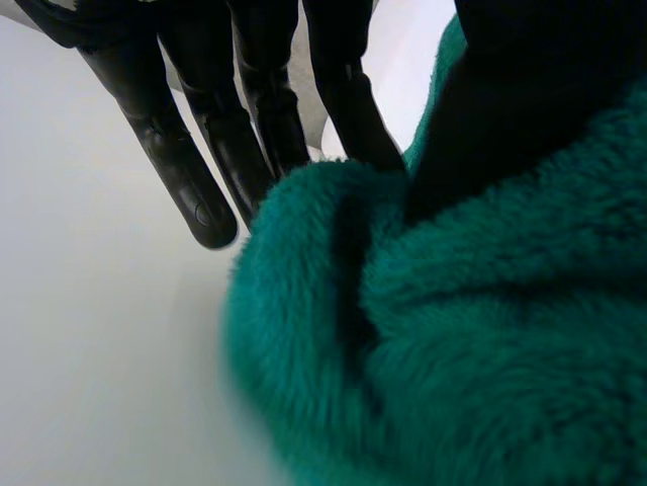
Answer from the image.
Operator: From this vantage point, how far off is the point at <405, 95>? Give it in mm.
Robot: It's 335 mm away.
Operator: From this vantage point, how far off is the point at <164, 402>? Give it in mm.
Robot: It's 349 mm away.
Operator: From this vantage point, how far off is the point at <22, 279>? Give it in mm.
Robot: It's 334 mm away.
Operator: From this vantage point, how far off is the point at <61, 375>? Give it in mm.
Robot: It's 319 mm away.
